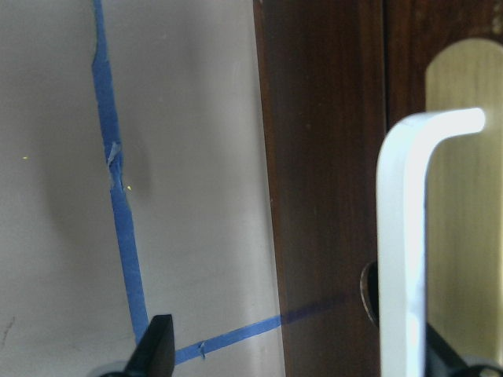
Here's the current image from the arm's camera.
Fingers up or down in cam image for the white handle at (401, 236) - up
the white handle at (401, 236) left/right of gripper - right
